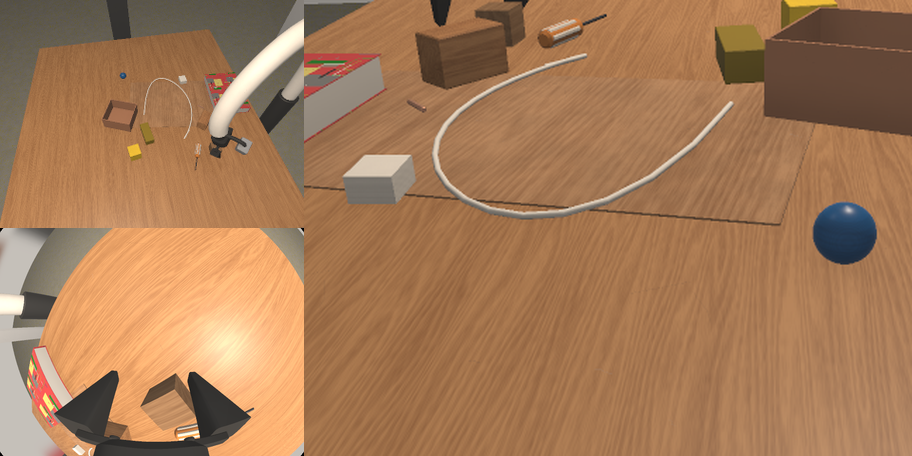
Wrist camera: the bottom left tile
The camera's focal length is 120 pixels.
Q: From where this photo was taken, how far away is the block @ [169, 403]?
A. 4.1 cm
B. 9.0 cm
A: B.
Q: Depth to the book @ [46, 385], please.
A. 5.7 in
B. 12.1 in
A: A.
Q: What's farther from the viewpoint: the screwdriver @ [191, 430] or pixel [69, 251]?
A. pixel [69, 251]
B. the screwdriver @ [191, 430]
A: A.
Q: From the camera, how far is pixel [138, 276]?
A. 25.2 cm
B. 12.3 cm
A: B.
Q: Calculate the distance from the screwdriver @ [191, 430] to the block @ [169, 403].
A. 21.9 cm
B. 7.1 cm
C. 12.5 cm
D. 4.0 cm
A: B.
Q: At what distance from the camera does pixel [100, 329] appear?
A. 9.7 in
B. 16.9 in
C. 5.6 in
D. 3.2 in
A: C.
